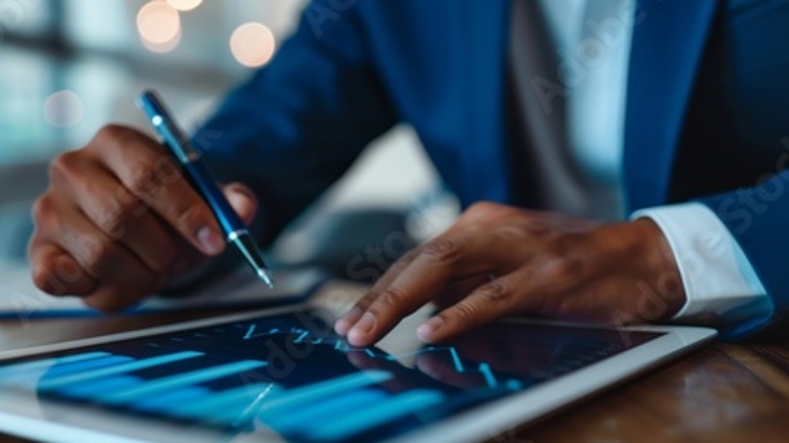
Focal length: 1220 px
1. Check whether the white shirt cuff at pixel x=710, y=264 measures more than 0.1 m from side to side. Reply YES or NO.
NO
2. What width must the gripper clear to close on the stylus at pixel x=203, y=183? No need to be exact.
about 0.01 m
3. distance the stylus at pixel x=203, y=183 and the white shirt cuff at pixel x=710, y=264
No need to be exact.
about 0.26 m
